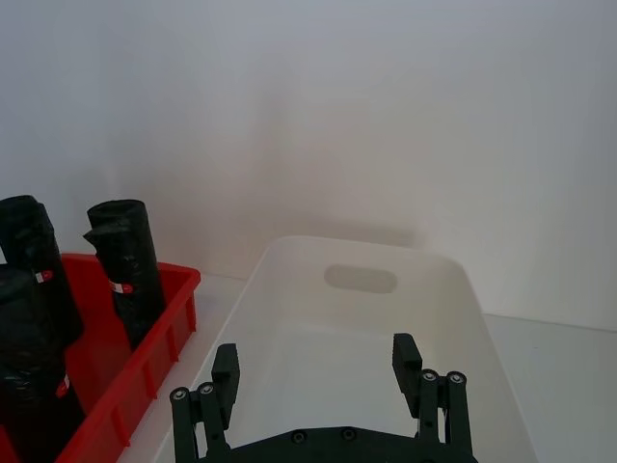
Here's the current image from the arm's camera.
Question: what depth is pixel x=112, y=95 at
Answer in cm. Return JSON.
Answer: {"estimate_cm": 44.4}

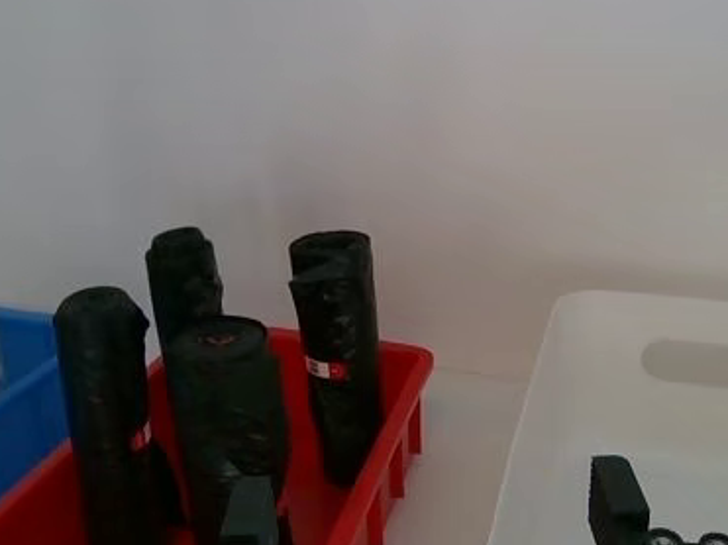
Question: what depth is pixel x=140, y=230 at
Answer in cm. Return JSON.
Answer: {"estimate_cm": 68.0}

